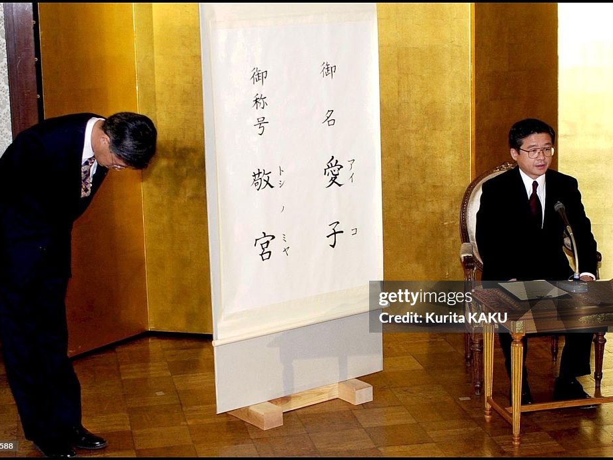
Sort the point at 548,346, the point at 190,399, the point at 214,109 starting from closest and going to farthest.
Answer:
the point at 214,109 → the point at 190,399 → the point at 548,346

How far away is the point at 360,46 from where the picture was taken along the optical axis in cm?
334

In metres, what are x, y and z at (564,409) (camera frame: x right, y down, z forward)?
(1.08, 0.75, 3.46)

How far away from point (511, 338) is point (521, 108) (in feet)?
4.96

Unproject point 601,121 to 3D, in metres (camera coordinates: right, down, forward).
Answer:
(1.58, -0.58, 4.44)

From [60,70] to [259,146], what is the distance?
4.31 ft

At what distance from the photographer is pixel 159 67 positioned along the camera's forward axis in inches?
167

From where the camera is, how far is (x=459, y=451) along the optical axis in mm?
3073

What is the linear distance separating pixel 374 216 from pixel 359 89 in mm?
534

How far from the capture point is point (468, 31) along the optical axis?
4.42 metres

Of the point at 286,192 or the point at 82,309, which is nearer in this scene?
the point at 286,192

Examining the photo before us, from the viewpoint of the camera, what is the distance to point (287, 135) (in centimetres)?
318

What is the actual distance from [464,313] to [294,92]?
1.94 meters

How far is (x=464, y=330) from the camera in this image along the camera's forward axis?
182 inches

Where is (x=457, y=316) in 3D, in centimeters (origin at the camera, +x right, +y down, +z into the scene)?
(87, 50, 479)

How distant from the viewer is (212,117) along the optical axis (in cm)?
299

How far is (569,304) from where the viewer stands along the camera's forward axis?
310 cm

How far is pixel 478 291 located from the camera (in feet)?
11.1

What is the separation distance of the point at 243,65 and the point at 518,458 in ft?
5.71

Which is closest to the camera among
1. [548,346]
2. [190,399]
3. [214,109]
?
[214,109]

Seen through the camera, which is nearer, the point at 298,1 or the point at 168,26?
the point at 298,1

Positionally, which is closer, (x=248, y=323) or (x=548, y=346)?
(x=248, y=323)

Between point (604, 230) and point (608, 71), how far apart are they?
86cm
